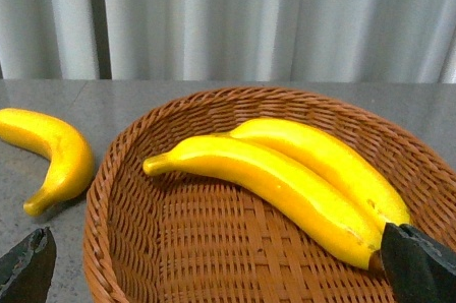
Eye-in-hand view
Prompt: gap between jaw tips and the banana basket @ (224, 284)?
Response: 7.6 in

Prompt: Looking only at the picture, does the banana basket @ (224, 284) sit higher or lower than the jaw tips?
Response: lower

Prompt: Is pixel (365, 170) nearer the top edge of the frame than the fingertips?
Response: yes

